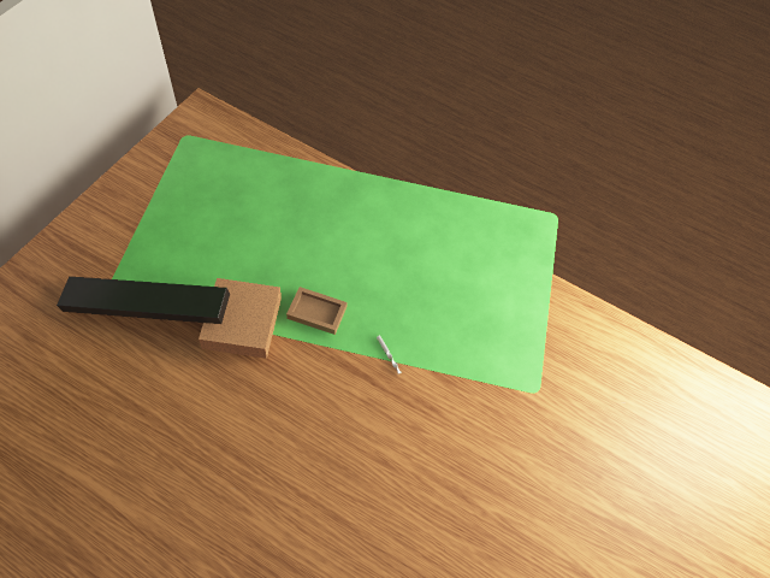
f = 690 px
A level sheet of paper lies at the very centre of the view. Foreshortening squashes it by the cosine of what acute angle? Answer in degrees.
31°
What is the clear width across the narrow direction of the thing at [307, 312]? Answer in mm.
36 mm
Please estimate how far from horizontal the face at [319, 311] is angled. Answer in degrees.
1°
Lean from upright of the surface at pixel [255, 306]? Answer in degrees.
90°
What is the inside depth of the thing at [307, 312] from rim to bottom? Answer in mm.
8 mm
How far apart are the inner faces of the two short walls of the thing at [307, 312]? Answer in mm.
62 mm
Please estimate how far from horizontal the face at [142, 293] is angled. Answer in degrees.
9°
